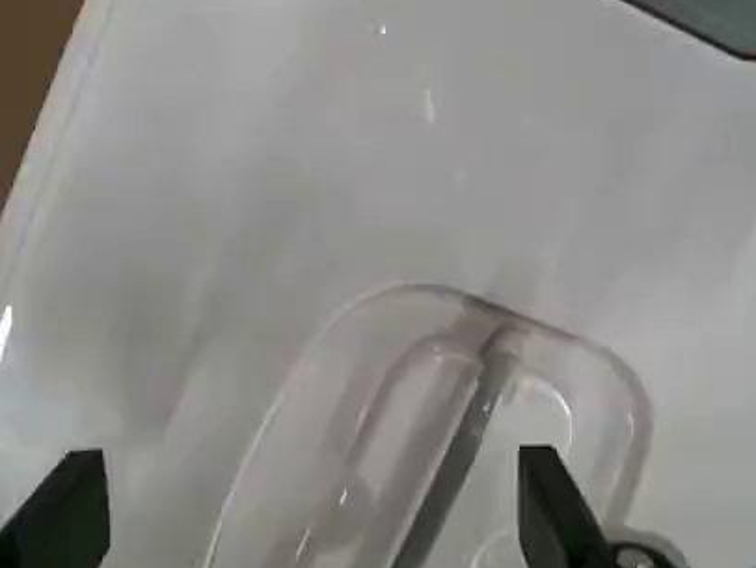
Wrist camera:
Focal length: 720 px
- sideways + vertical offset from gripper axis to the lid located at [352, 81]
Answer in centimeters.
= 0.7 right / 8.0 up
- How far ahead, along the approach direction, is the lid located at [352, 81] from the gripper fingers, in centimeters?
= 0.7
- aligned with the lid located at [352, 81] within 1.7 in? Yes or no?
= no
